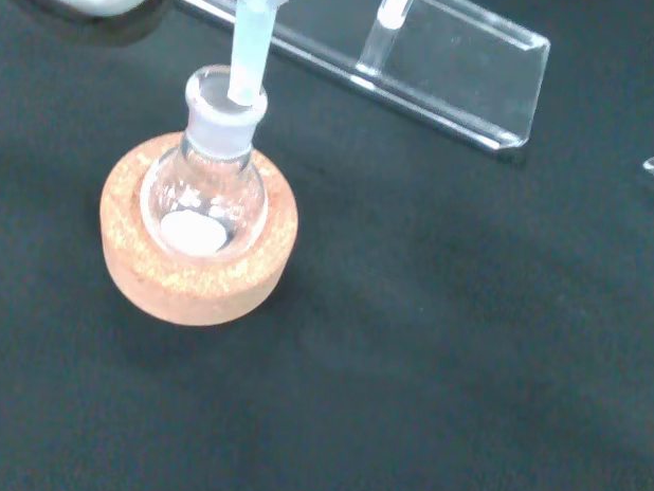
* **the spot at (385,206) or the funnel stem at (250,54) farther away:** spot at (385,206)
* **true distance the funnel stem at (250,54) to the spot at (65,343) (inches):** 5.3
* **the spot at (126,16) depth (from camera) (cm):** 34.2
